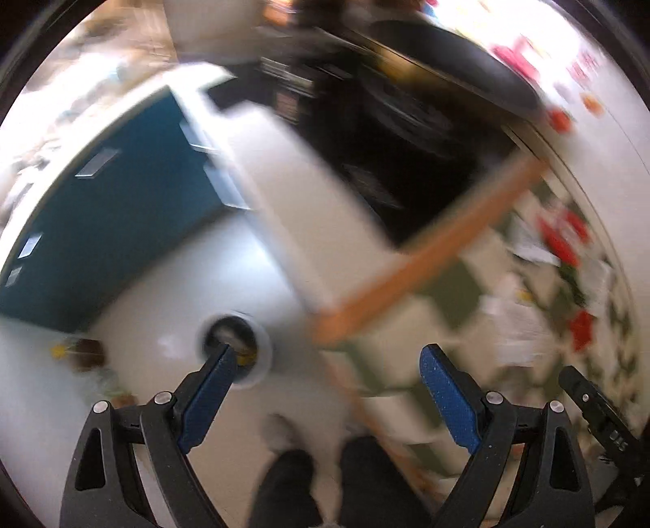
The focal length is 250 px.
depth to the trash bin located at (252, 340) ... 80 cm.
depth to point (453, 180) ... 30 cm.
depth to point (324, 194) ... 28 cm.
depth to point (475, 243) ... 27 cm.
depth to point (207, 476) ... 75 cm.
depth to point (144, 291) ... 98 cm.
